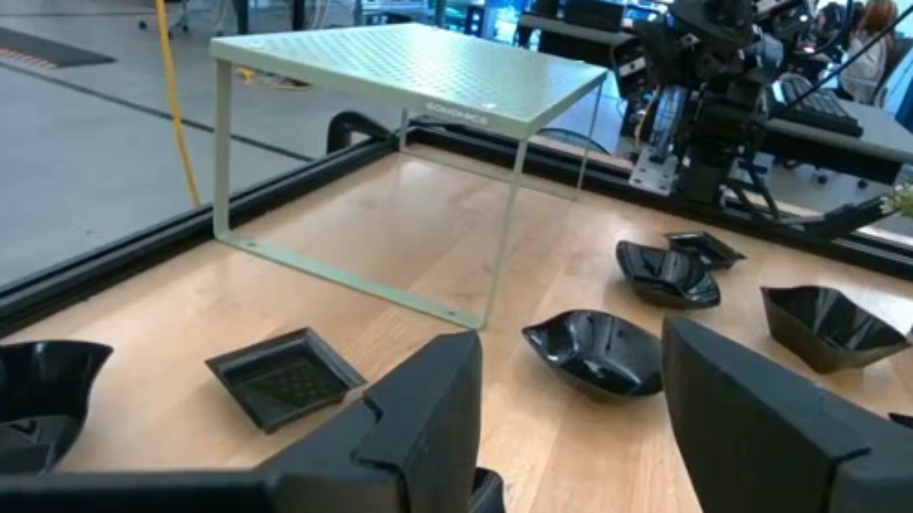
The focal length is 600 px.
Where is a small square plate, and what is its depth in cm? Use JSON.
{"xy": [288, 376], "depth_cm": 32.6}
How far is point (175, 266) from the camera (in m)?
0.417
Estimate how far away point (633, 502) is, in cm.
30.2
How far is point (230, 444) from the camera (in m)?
0.290
